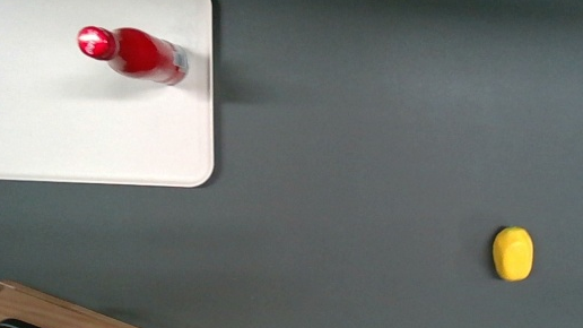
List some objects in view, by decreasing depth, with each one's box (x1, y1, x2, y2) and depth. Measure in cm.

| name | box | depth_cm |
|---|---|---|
| yellow oval object | [493, 226, 533, 282] | 60.2 |
| red bottle | [78, 26, 188, 85] | 42.8 |

